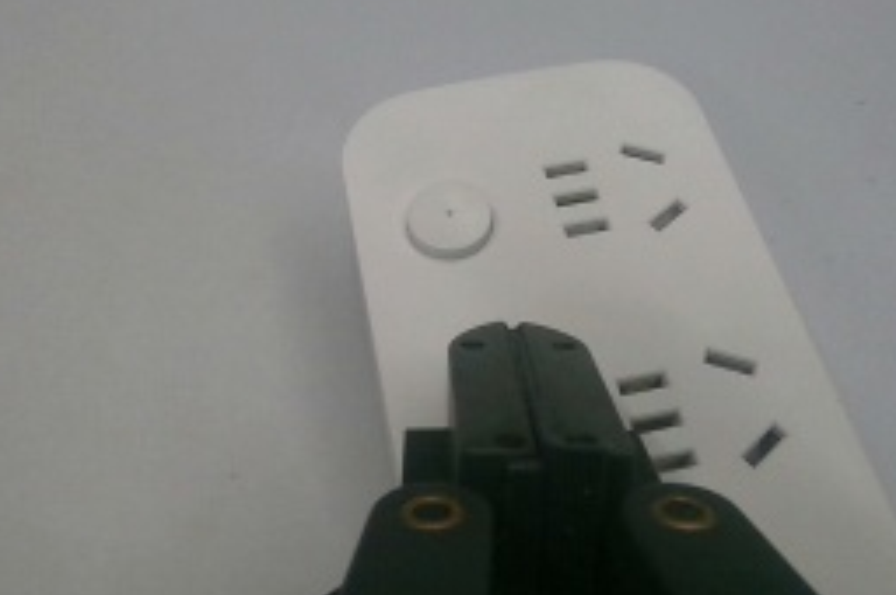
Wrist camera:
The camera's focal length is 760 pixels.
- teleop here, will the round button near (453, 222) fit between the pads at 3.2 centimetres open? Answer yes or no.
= yes
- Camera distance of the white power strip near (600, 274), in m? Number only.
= 0.12
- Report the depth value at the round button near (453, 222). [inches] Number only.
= 5
